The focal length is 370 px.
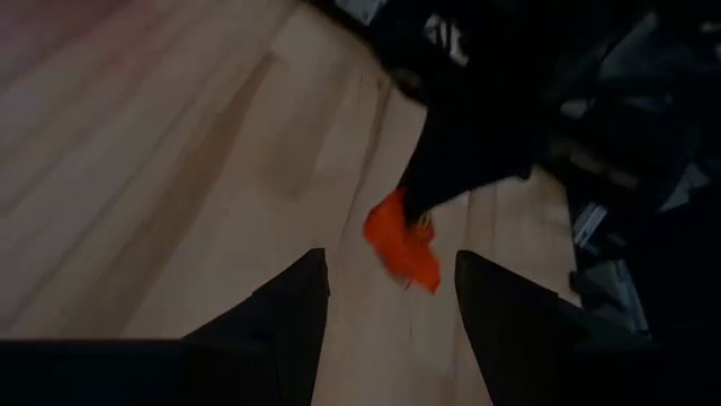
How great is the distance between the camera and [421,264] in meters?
0.188

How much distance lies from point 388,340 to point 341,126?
8.43 inches

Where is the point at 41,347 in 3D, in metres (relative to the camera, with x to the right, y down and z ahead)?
(-0.031, 0.014, 0.035)

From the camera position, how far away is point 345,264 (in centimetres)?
31.1

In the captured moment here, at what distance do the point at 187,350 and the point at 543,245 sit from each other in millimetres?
508

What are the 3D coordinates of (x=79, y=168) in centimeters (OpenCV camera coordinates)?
(-18.9, -2.5, 24.0)

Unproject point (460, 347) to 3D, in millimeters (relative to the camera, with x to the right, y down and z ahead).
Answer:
(89, 129, 333)

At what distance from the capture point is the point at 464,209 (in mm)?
424

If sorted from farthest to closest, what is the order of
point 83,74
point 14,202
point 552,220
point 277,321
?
point 552,220, point 83,74, point 14,202, point 277,321

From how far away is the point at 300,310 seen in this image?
2.85 inches

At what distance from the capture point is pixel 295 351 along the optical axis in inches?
2.81

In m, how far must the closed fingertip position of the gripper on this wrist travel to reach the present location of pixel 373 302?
0.208

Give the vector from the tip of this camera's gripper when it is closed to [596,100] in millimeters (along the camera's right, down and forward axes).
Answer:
(93, -66, 50)

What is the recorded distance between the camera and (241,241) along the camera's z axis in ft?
0.900

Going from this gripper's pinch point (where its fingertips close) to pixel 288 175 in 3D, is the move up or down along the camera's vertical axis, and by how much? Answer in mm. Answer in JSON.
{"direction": "up", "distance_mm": 46}

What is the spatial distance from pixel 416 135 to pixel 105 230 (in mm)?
325

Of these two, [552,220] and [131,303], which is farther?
[552,220]

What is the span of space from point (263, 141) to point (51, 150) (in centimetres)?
14.7

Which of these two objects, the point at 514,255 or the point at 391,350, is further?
the point at 514,255

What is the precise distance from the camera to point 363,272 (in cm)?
31.7

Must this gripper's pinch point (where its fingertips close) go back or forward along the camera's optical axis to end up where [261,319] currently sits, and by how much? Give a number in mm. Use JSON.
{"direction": "back", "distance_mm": 45}

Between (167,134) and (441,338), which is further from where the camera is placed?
(441,338)

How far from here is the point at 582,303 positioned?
0.462m

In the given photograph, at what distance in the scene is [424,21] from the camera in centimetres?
44.0

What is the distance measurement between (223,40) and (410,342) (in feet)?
1.088

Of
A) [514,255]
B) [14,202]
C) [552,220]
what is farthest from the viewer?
[552,220]

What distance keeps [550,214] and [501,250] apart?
14.3 centimetres
